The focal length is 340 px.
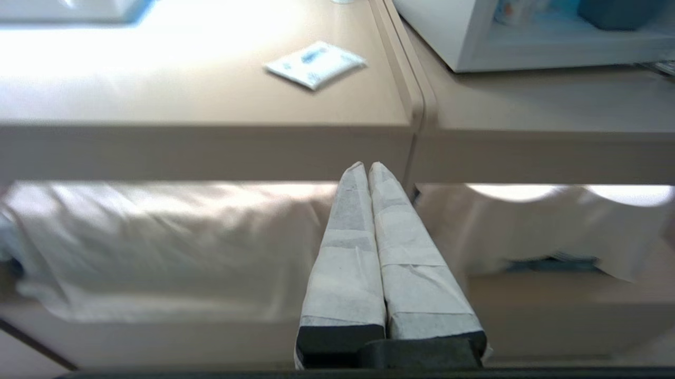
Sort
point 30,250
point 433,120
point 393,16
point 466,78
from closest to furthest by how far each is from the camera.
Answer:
point 433,120, point 466,78, point 393,16, point 30,250

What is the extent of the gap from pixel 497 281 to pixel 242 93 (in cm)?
72.8

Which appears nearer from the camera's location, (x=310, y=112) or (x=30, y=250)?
(x=310, y=112)

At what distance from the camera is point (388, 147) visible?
1.467ft

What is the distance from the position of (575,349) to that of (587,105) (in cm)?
88.1

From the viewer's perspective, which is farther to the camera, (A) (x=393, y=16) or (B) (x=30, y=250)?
(B) (x=30, y=250)

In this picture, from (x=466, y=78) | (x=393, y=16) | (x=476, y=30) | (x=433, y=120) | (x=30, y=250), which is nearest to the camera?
(x=433, y=120)

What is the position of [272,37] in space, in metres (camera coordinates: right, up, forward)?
(-0.112, 0.271, 0.589)

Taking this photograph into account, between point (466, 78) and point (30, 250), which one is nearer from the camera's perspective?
point (466, 78)

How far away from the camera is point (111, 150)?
1.410ft

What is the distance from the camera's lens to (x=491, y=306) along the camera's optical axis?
0.810 metres

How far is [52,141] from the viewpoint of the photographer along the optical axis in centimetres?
41.8

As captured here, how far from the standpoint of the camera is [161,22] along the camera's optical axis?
61.9 centimetres

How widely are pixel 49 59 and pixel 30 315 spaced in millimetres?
587

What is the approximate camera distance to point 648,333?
96.2 cm

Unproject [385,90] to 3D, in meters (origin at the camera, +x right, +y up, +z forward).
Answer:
(0.065, 0.144, 0.476)

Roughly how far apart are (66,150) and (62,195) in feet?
1.290

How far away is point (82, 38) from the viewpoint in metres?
0.561

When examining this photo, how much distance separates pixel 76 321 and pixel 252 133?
691 millimetres

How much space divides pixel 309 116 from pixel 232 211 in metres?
0.375

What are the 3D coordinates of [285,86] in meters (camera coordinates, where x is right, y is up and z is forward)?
(-0.072, 0.149, 0.472)

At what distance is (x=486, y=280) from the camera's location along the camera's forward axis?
843 mm

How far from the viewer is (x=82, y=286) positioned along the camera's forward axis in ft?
2.523
